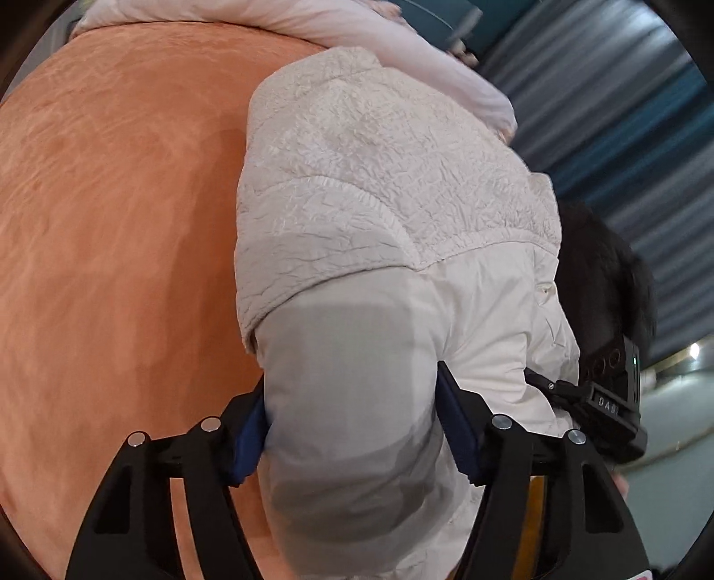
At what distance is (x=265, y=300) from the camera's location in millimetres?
93

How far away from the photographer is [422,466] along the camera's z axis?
3.37 inches

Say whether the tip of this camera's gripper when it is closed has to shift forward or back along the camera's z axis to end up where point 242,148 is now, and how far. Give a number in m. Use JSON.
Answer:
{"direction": "forward", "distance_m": 0.111}

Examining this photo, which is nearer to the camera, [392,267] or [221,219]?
[392,267]

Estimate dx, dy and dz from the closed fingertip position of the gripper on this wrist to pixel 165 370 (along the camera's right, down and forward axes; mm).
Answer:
(-122, 10, 8)

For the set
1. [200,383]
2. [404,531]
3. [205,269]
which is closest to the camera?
[404,531]

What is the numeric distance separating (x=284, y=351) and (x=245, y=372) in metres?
0.099

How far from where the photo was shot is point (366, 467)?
7.6 cm

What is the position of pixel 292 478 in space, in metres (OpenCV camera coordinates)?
(-0.022, 0.060, 0.077)

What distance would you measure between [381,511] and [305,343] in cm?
6.4

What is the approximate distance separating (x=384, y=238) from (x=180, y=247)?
0.532 ft

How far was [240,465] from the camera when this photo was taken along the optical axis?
6.2 centimetres

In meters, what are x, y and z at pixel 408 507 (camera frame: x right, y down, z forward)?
(0.018, 0.075, 0.077)

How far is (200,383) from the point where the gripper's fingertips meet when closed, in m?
0.103

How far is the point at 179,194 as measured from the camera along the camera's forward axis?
0.188 metres

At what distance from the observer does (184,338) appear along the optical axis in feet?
0.505

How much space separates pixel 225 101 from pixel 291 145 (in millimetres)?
272

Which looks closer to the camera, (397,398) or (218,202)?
(397,398)

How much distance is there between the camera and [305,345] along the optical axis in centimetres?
8.7

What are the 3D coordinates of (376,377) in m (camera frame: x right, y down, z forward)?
(0.006, 0.025, 0.085)

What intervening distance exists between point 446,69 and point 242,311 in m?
0.969

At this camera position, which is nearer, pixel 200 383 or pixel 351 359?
pixel 351 359

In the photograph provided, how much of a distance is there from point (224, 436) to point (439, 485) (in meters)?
0.081

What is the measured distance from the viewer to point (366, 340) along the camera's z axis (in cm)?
8.8

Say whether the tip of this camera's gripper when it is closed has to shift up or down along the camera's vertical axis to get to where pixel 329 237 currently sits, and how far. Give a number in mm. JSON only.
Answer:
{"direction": "up", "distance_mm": 57}

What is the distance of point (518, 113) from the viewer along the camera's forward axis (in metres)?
1.179

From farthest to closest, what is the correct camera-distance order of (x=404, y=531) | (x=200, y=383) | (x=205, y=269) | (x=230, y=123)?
(x=230, y=123) → (x=205, y=269) → (x=200, y=383) → (x=404, y=531)
